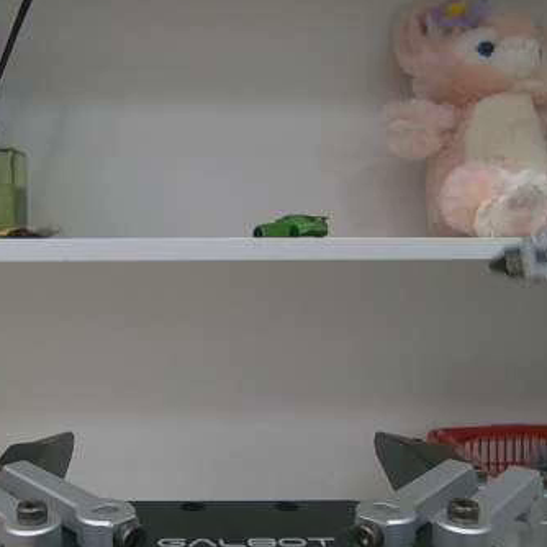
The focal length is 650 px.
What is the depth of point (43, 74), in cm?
74.1
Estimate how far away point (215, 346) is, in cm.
77.9
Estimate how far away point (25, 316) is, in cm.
76.2
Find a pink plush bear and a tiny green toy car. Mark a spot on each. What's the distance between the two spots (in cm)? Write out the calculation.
Pink plush bear: at (482, 123), depth ≈ 66.9 cm
Tiny green toy car: at (293, 223), depth ≈ 62.6 cm
Gap in the image plane ≈ 23.2 cm
Depth gap = 66.9 − 62.6 = 4.3 cm
Straight-line distance = √(gap in the image plane² + depth gap²) = √(23.2² + 4.3²) = 23.6 cm
